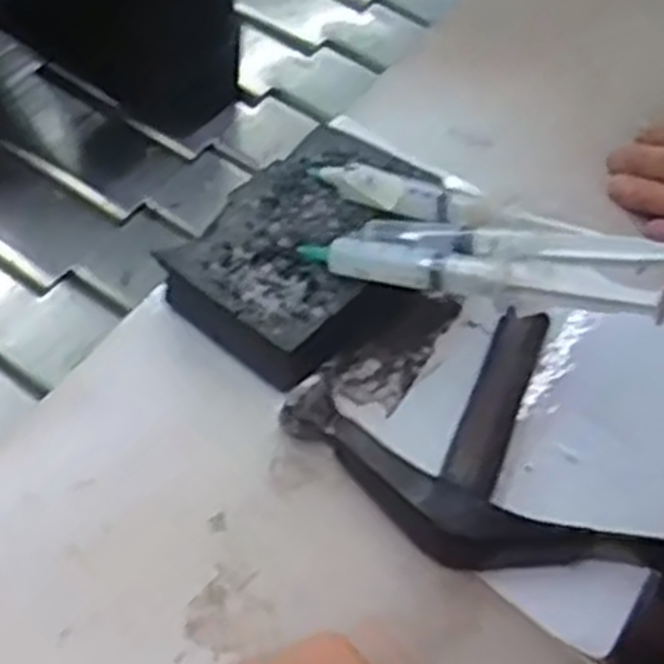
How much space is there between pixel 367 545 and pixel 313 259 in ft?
0.421

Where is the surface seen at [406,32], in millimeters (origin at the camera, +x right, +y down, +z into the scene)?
(51, -208, 705)

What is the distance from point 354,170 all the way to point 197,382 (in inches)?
4.88

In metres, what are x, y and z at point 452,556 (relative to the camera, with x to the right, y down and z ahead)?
(0.048, 0.090, 0.412)

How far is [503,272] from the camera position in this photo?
1.331ft

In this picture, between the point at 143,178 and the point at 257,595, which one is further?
the point at 143,178

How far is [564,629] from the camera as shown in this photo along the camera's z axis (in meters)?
0.411

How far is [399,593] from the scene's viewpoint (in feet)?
1.330

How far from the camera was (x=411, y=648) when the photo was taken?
0.396 metres

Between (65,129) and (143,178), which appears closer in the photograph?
(143,178)

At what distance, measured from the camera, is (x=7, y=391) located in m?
0.499

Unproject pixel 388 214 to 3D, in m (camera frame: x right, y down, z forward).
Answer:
(0.026, -0.054, 0.468)

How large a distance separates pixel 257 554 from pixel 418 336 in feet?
0.443

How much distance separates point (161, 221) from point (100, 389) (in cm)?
16.4

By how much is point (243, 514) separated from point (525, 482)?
125 millimetres

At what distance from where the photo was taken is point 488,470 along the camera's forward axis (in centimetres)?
42.0

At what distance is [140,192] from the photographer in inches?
22.95

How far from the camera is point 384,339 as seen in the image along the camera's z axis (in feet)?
1.574

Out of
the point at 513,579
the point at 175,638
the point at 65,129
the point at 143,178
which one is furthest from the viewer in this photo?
the point at 65,129

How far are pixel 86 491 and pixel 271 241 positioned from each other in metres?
0.139

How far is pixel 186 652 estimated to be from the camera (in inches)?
15.06

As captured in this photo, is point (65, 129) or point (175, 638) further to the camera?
point (65, 129)

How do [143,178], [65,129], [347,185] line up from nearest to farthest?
[347,185] → [143,178] → [65,129]
